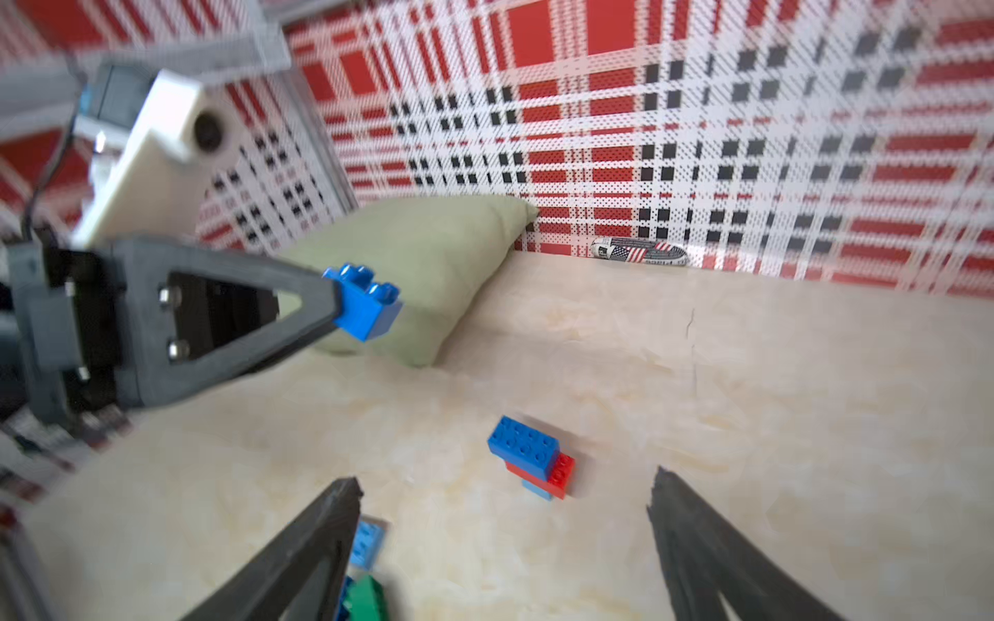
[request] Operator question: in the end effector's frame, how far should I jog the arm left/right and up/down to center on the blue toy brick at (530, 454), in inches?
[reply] right 1 and down 7
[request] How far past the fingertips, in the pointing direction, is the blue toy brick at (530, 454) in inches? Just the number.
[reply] 7
